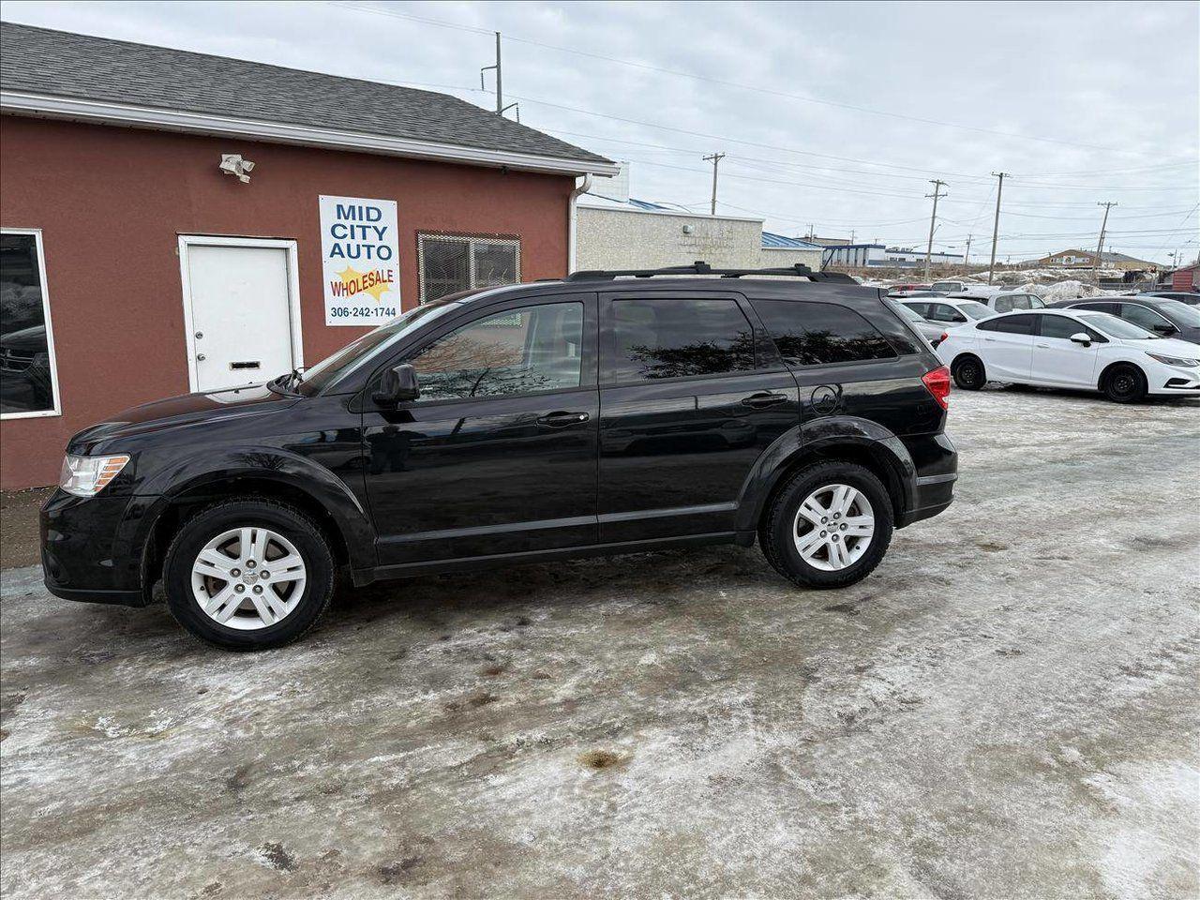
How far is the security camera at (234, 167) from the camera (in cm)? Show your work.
Edges: (219, 158), (251, 174)
Real size: about 35.5 cm
Size in pixels = sqrt((251 - 219)^2 + (174 - 158)^2) = 36 px
Focal length: about 830 px
Depth = focal length * real size / size in pixels = 830 * 35.5 / 36 = 818.5 cm
